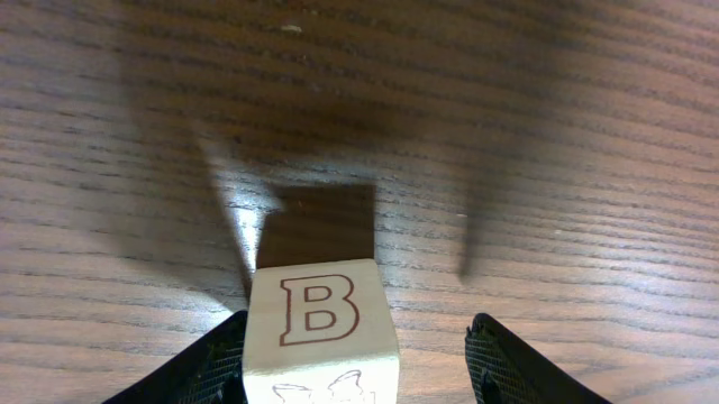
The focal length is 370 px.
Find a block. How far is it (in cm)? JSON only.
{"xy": [320, 359], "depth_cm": 6.8}
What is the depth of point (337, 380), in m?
0.070
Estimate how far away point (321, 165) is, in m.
0.080
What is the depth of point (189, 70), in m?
0.066
